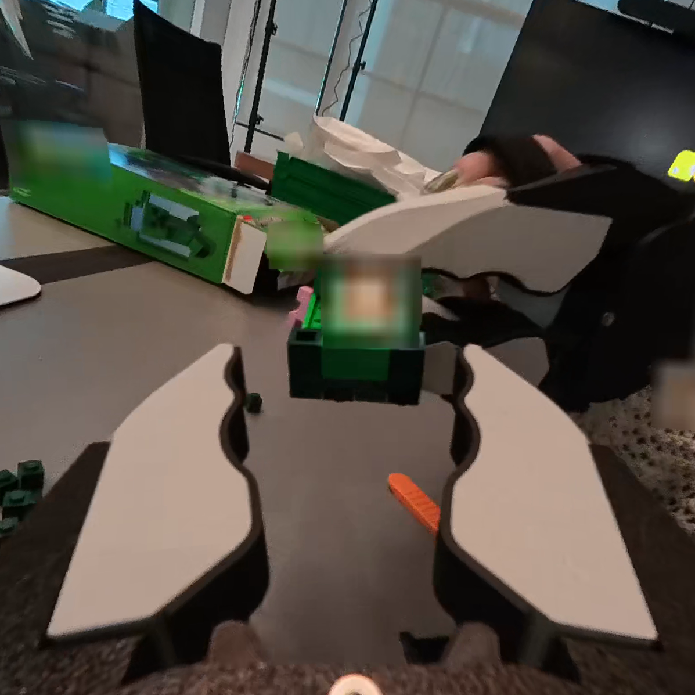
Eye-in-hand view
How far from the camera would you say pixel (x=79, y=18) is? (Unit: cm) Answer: ~356.0cm
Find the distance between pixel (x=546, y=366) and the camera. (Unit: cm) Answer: ~17.5cm
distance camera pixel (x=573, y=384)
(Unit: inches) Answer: ~7.2in
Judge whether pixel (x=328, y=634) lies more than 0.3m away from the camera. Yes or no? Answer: no
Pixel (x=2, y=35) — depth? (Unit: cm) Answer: ~302.0cm
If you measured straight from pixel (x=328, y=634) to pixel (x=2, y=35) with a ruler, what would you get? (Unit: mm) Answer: ~4061mm
